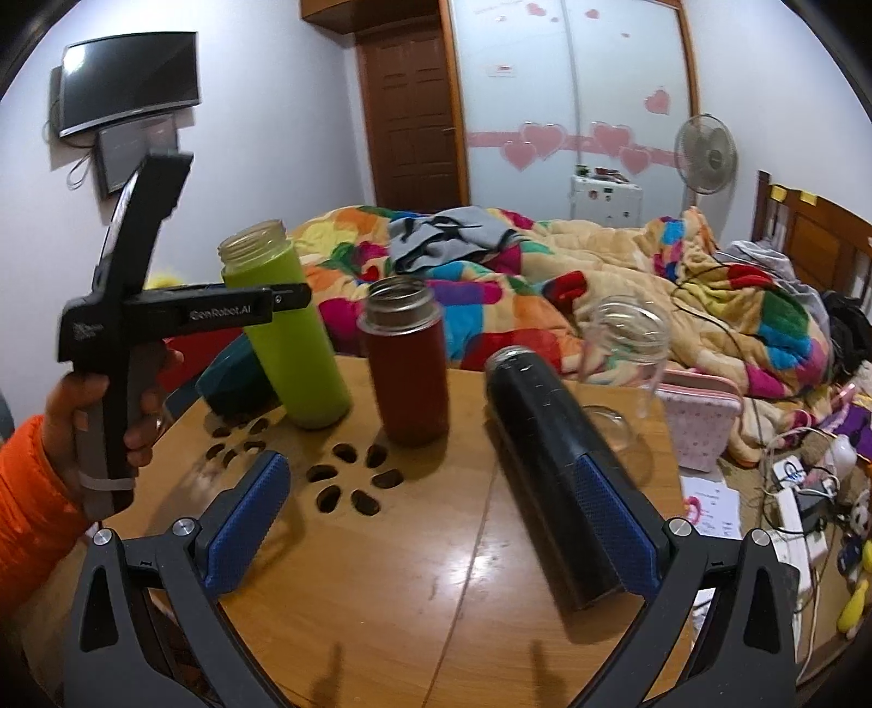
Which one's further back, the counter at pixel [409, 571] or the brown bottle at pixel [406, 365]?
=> brown bottle
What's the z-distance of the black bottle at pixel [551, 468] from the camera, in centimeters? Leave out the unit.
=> 18.9
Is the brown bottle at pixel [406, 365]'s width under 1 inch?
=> no
